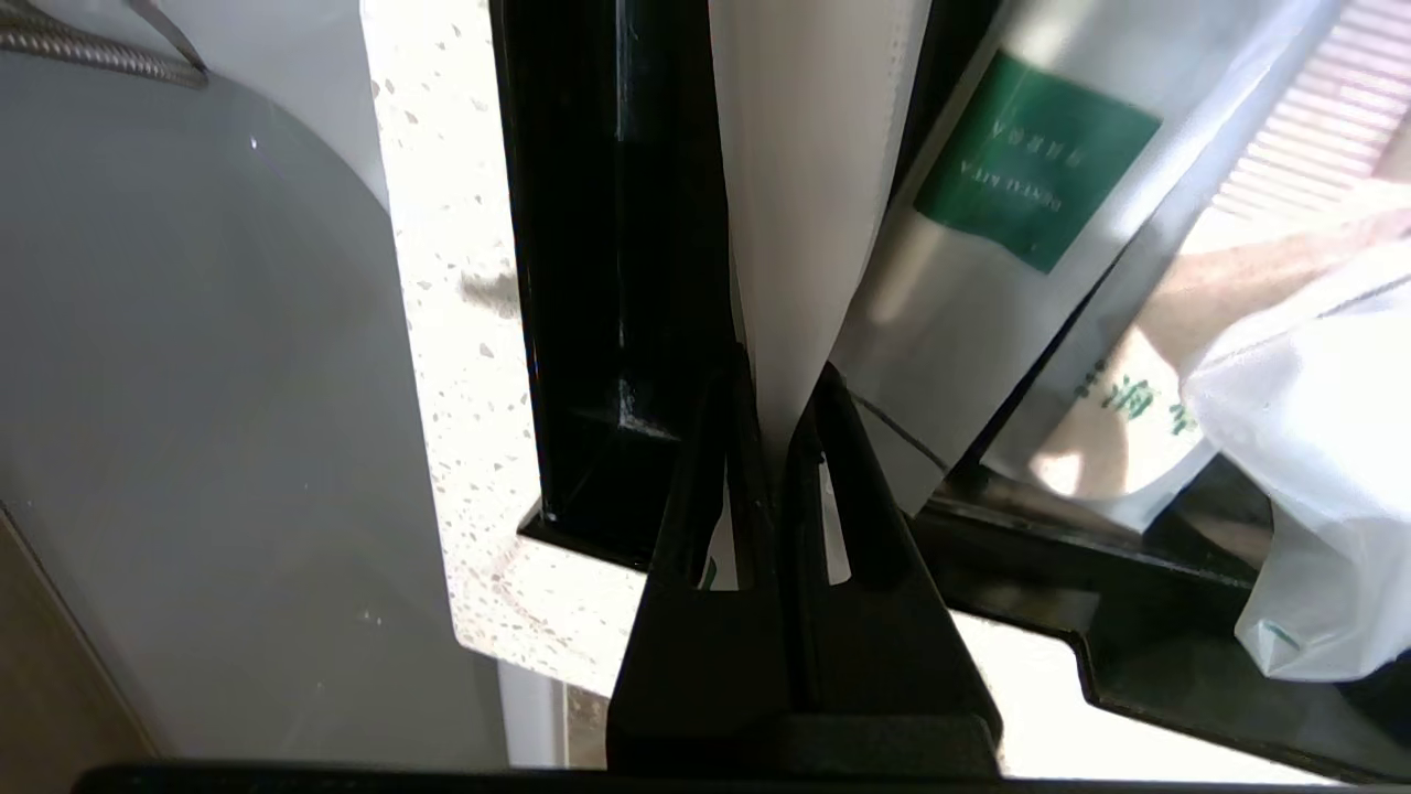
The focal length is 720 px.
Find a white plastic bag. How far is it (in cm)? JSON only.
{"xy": [1323, 462], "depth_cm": 11.7}
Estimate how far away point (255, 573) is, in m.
1.309
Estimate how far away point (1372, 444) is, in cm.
11.7
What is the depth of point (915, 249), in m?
0.133
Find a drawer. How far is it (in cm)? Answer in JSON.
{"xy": [594, 277], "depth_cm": 15.8}
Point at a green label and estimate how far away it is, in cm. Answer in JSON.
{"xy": [1026, 165], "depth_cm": 11.7}
